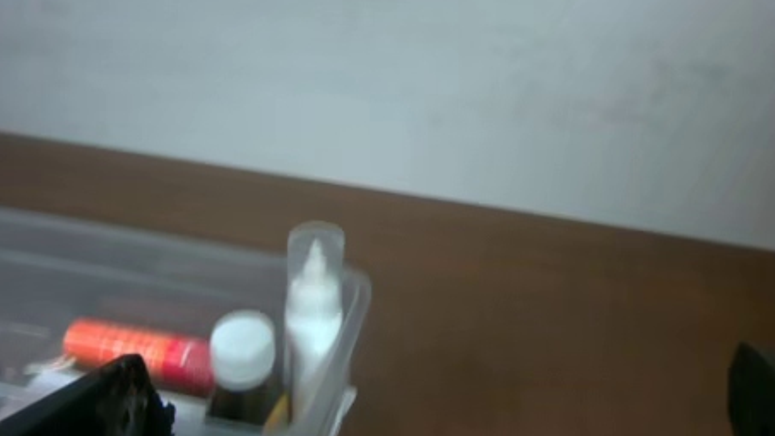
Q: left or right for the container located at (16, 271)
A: left
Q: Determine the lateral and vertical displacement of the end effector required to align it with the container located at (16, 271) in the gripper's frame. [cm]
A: left 28.4 cm; down 14.6 cm
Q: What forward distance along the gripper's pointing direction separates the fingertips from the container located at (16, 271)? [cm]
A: 25.0 cm
